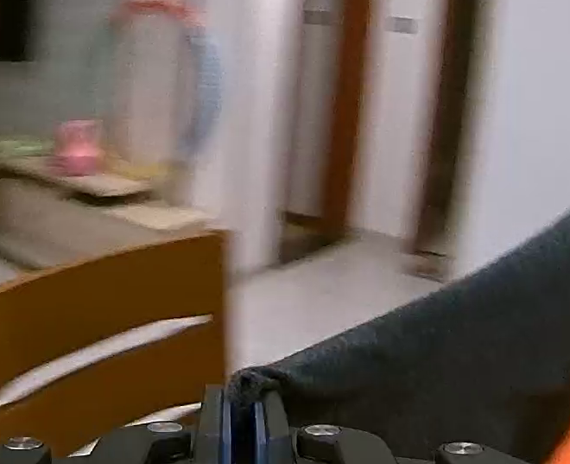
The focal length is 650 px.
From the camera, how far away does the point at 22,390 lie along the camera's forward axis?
614mm

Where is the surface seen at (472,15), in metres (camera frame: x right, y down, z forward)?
(1.006, -1.145, 3.215)

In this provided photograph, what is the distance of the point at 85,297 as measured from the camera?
2.224 feet

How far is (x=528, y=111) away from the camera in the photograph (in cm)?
134.8

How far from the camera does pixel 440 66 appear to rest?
334.6 cm

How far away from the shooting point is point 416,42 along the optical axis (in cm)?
346.1

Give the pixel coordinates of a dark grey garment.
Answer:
(492,334)

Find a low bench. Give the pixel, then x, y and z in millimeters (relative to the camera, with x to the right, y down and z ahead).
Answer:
(78, 179), at (-973, -251, 2955)

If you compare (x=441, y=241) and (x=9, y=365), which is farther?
(x=441, y=241)

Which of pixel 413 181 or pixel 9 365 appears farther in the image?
pixel 413 181

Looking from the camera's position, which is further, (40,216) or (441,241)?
(441,241)

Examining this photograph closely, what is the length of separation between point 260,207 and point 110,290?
238.9cm

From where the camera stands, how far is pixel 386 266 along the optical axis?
3537 mm

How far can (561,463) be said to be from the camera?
0.57 metres

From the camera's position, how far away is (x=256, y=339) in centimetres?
253.4

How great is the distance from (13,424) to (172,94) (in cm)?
254.2

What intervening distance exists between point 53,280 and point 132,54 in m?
2.66

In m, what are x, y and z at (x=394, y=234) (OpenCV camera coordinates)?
(0.670, 0.015, 3.951)

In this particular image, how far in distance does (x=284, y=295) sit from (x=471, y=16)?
1757mm
